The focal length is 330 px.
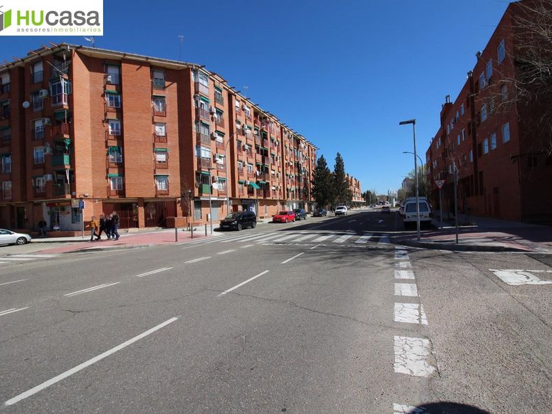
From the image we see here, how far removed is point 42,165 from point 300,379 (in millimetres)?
38606

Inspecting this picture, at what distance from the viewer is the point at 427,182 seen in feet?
208

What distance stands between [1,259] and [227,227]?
54.5 ft

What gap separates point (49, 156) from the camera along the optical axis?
32711 millimetres

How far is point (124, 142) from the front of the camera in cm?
3429

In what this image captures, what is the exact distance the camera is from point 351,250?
42.9 ft

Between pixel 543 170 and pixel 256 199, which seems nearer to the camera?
pixel 543 170

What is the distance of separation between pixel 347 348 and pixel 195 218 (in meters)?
35.5

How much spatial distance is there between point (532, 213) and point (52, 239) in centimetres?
3652

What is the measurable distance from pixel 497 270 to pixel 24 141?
43.1 metres

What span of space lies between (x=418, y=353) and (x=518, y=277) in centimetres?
529

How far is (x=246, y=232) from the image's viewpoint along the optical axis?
2809 cm

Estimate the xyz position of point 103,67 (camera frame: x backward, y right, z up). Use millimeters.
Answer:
(-34284, -17617, 14305)

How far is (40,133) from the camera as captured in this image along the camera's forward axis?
1336 inches

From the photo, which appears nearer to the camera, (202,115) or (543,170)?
(543,170)

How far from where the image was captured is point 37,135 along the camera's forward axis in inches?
1344

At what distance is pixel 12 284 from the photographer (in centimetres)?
886

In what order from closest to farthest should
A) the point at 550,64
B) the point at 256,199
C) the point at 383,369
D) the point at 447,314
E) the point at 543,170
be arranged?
1. the point at 383,369
2. the point at 447,314
3. the point at 550,64
4. the point at 543,170
5. the point at 256,199

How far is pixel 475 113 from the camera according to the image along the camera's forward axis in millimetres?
34062

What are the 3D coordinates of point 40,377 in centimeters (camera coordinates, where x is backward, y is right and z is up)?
(-342, -239, -173)

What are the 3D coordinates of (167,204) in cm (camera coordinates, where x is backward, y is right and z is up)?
(-3623, -1176, 23)

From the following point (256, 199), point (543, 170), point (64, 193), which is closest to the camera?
point (543, 170)

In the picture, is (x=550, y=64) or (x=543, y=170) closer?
(x=550, y=64)
